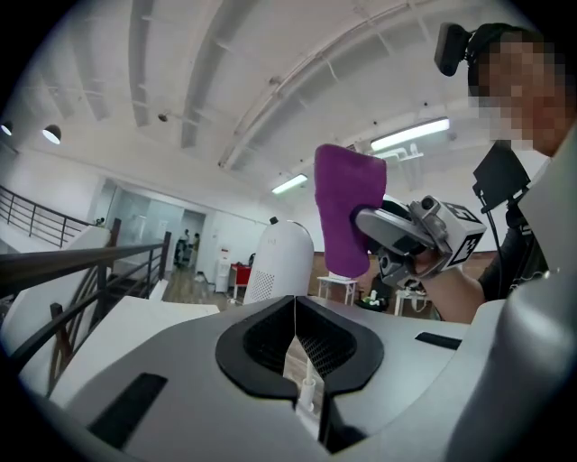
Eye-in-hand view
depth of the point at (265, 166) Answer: roughly 142 in
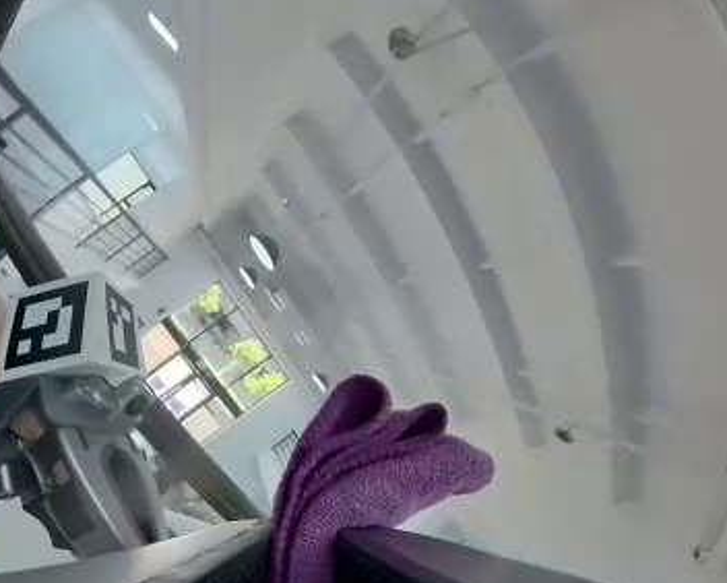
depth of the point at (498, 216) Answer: roughly 124 in
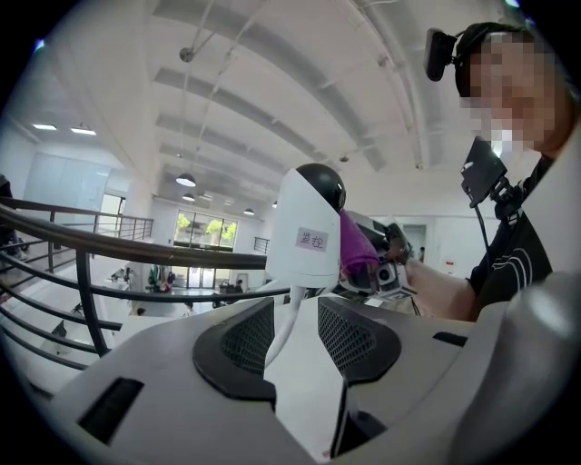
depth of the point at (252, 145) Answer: roughly 153 in
